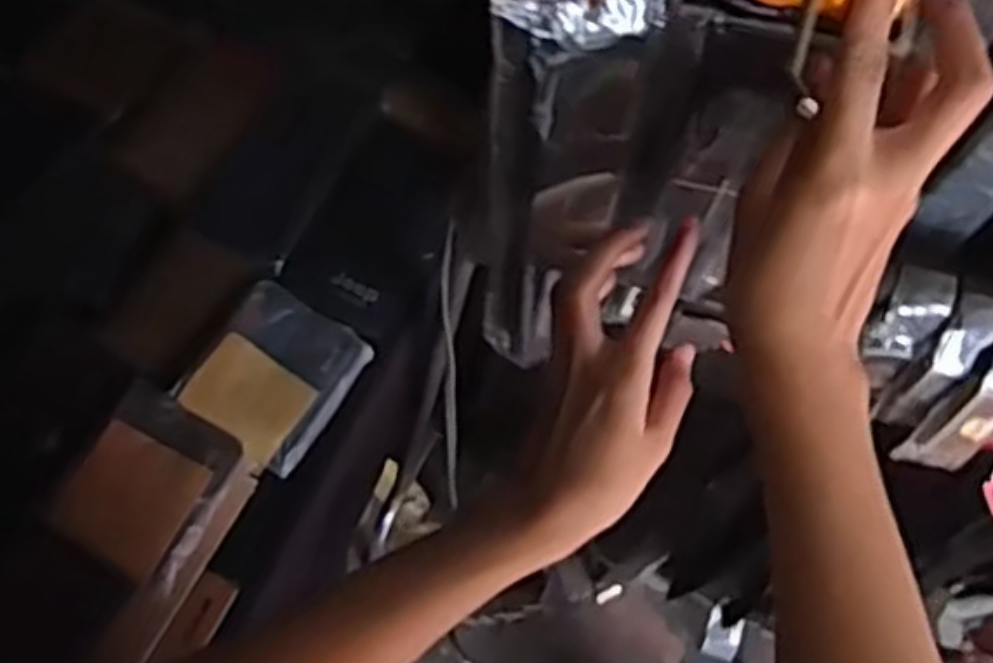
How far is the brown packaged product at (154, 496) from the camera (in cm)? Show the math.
Edges: (200, 418), (103, 564)
Physical span ≈ 12.2 cm
Span in the image = √((200 − 103)² + (564 − 418)²) = 175 px
Focal length ≈ 1050 px
Distance from the camera = focal length × physical span / span in the image = 1050 × 12.2 / 175 = 73.2 cm
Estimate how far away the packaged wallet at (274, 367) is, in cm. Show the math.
Edges: (349, 328), (247, 464)
Physical span ≈ 12.8 cm
Span in the image = √((349 − 247)² + (464 − 328)²) = 170 px
Distance from the camera = focal length × physical span / span in the image = 1050 × 12.8 / 170 = 79.1 cm
